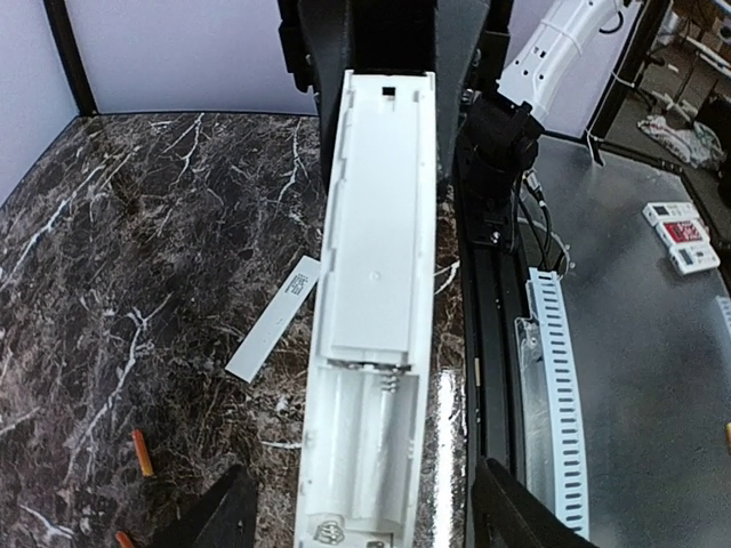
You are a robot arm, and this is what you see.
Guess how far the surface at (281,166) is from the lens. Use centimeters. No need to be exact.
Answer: 52 cm
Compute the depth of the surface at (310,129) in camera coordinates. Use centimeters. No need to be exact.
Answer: 57 cm
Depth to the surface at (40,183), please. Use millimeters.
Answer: 483 mm
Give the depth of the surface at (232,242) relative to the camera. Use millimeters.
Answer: 435 mm
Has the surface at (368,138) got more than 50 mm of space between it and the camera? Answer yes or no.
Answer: Yes
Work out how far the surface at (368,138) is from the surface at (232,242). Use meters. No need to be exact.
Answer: 0.36 m
